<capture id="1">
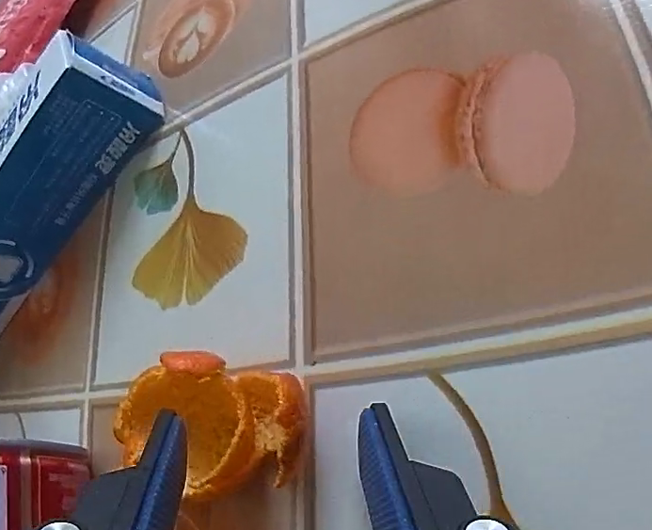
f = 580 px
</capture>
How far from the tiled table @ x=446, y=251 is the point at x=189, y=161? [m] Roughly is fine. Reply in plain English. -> The distance separating the point at x=189, y=161 and the tiled table @ x=446, y=251 is roughly 0.10 meters.
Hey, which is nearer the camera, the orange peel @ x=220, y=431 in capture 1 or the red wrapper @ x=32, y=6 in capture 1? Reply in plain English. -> Of the orange peel @ x=220, y=431 in capture 1 and the red wrapper @ x=32, y=6 in capture 1, the lower depth value goes to the orange peel.
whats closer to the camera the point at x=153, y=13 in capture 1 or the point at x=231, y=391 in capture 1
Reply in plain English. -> For the point at x=153, y=13 in capture 1 versus the point at x=231, y=391 in capture 1, closer to the camera is the point at x=231, y=391 in capture 1.
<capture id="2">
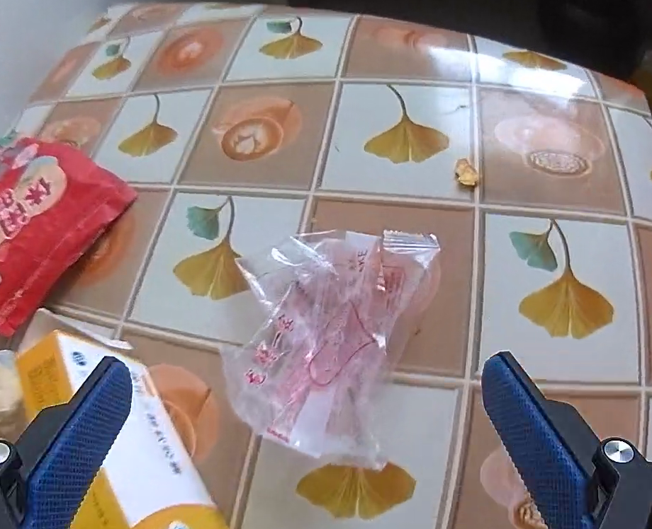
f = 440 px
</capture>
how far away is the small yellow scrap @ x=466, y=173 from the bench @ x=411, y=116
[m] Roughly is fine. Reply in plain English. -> The estimated distance from the small yellow scrap @ x=466, y=173 to the bench @ x=411, y=116 is 0.06 meters.
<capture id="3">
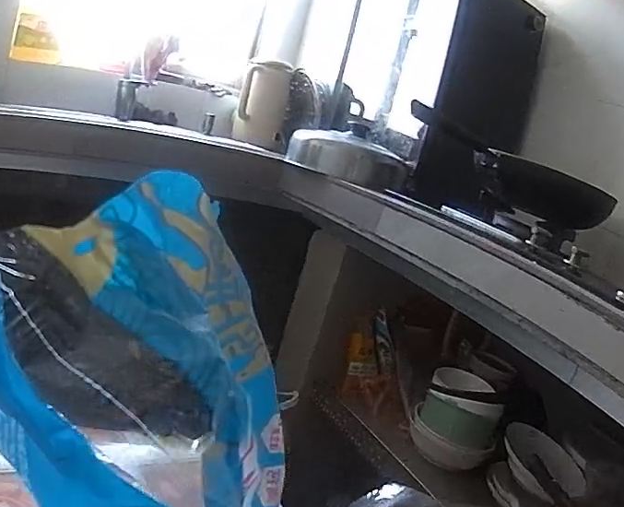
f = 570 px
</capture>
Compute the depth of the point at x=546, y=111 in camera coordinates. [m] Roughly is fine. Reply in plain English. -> Measured from the camera, the point at x=546, y=111 is 1.36 meters away.
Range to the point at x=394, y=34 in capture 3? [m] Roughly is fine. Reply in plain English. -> The picture puts the point at x=394, y=34 in capture 3 at a depth of 1.44 meters.
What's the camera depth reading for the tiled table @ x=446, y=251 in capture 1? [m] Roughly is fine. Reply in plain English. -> Seen from the camera, the tiled table @ x=446, y=251 in capture 1 lies at a depth of 0.13 meters.
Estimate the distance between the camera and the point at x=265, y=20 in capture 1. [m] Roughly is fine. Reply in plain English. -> Measured from the camera, the point at x=265, y=20 in capture 1 is 0.19 meters away.
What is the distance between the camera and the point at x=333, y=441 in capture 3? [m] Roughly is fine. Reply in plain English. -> The distance between the lens and the point at x=333, y=441 in capture 3 is 1.28 meters.
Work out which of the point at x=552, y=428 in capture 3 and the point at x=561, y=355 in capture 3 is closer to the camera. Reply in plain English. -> When the point at x=552, y=428 in capture 3 and the point at x=561, y=355 in capture 3 are compared by distance to the camera, the closer is the point at x=561, y=355 in capture 3.
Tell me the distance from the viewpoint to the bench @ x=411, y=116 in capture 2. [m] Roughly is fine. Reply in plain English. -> The picture puts the bench @ x=411, y=116 in capture 2 at a depth of 0.27 meters.
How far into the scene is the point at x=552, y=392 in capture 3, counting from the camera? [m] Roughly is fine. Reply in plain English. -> The camera is separated from the point at x=552, y=392 in capture 3 by 1.23 meters.
